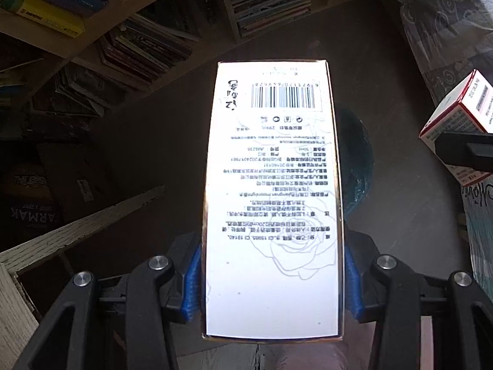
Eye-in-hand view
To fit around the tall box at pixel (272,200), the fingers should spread 5 cm.
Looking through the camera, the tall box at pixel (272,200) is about 9 cm away.
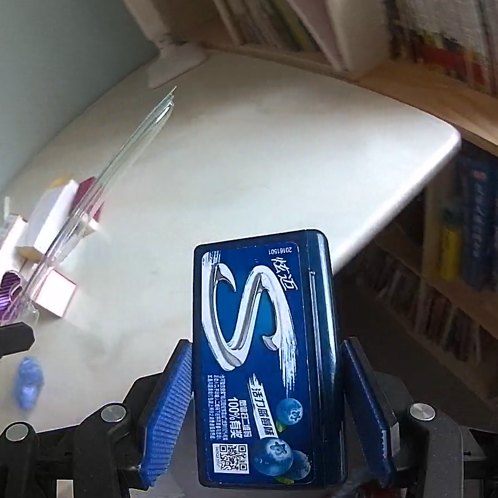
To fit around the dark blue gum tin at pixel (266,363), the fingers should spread 5 cm.
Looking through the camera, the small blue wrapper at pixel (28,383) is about 25 cm away.
